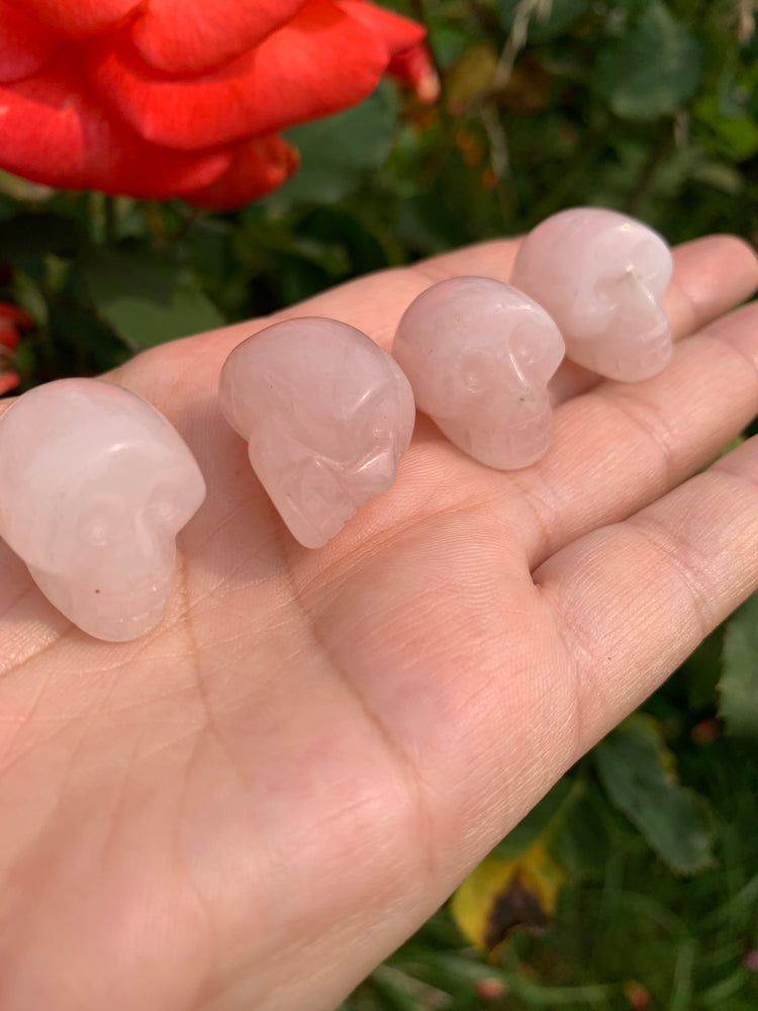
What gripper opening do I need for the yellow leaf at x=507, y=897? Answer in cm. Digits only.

2.9

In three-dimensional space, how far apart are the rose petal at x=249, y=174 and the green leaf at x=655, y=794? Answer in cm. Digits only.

17.7

